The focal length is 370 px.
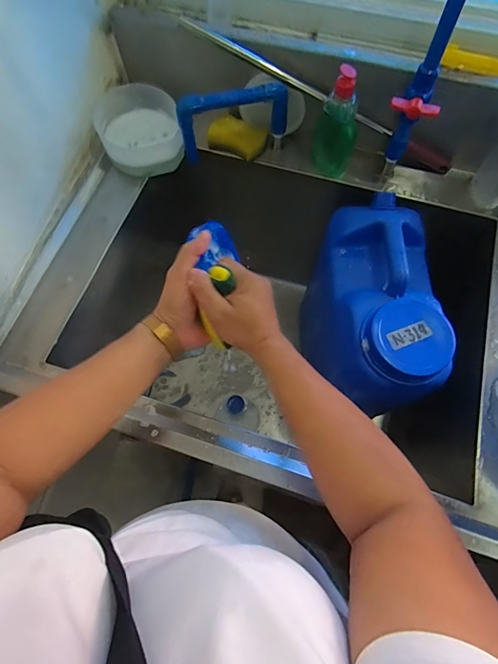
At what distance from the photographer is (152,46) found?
70.5 cm

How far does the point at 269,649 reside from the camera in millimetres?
177

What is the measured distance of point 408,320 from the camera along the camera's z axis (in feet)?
1.694

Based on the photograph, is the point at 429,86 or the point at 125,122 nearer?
the point at 429,86

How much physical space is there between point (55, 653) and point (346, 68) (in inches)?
26.36

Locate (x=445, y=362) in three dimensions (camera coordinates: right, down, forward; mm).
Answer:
(259, 41, 495)

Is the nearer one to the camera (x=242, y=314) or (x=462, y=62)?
(x=242, y=314)

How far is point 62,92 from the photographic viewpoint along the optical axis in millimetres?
562

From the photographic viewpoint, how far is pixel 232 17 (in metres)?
0.623

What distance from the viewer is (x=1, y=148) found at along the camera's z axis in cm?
47.3

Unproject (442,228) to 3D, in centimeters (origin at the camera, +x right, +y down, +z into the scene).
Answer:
(40.0, -21.5, 77.6)

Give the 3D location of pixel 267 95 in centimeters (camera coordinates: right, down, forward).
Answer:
(3.0, -37.5, 59.5)

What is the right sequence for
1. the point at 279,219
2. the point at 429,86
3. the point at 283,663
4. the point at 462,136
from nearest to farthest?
1. the point at 283,663
2. the point at 429,86
3. the point at 462,136
4. the point at 279,219

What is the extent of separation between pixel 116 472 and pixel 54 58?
3.382 ft

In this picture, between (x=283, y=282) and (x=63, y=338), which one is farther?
(x=283, y=282)

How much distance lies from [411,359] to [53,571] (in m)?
0.440

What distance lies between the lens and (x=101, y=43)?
63.1 centimetres

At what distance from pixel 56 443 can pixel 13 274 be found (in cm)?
34.0

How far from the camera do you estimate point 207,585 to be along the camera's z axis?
21.4 cm

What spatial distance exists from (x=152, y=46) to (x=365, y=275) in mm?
589

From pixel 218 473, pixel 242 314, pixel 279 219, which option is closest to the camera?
pixel 242 314

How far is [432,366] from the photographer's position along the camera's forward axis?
1.608ft

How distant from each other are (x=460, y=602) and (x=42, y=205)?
68.1 centimetres
